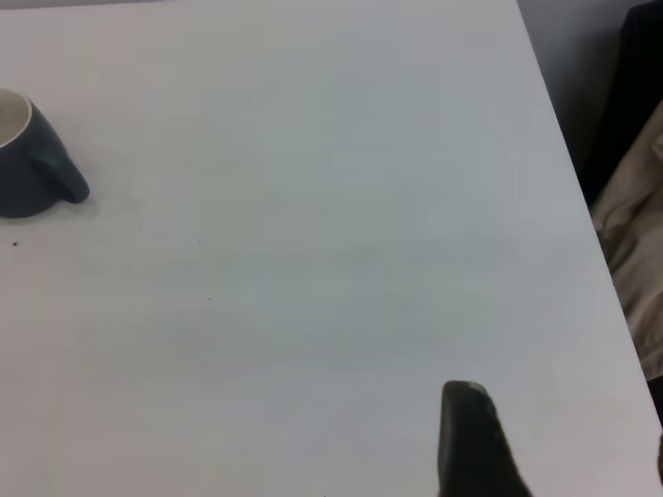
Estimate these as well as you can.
further back: the spot at pixel (x=168, y=25) or the spot at pixel (x=109, y=405) = spot at pixel (x=168, y=25)
lens-to-spot at pixel (x=371, y=316) distance (cm) = 52.7
distance camera to the spot at pixel (x=401, y=138) (cm) = 63.3
dist the spot at pixel (x=109, y=405) to the spot at pixel (x=168, y=25) (cm) = 45.2
